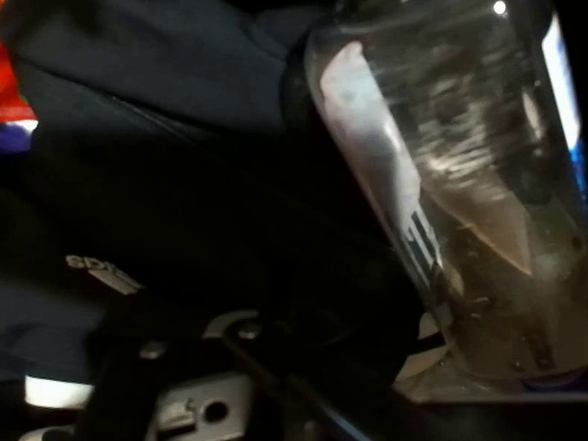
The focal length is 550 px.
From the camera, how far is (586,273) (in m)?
0.143

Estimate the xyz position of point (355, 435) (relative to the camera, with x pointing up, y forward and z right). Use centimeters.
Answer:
(-3.2, 8.0, 0.9)

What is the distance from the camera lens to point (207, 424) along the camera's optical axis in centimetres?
11.6

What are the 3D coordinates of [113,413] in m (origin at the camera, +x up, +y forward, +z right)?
(-0.032, 0.093, -0.029)

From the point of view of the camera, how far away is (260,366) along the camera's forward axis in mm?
104

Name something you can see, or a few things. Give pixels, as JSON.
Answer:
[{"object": "clear bottle", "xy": [457, 164]}]

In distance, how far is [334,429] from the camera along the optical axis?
8.4 centimetres

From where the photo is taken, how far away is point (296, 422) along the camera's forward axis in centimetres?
9.4

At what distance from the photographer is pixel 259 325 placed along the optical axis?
0.386 feet

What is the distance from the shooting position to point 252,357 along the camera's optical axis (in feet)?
0.352

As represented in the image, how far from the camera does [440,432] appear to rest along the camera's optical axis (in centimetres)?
7.6
